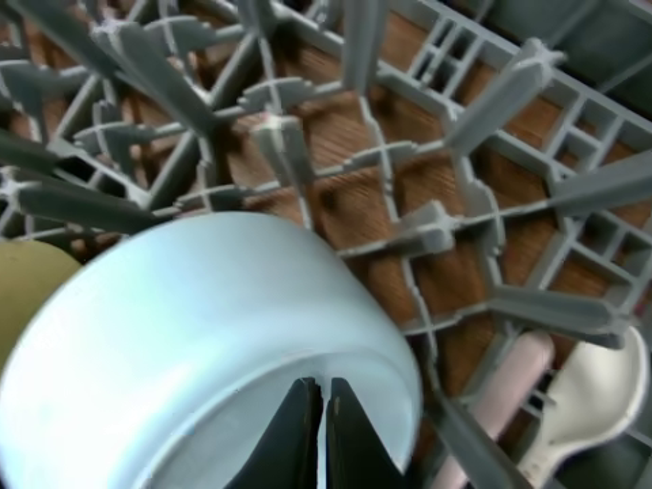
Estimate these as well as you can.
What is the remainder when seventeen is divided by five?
Two.

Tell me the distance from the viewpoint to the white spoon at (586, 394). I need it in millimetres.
149 mm

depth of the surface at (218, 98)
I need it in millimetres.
198 mm

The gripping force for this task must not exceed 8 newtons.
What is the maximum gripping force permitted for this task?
The maximum permitted gripping force is 8 newtons.

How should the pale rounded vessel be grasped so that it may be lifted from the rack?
Gently, by its rim.

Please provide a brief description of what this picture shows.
The picture shows a close view of a grey plastic rack with upright prongs, holding a pale rounded vessel and a few other items, with dark gripper tips at the lower edge.

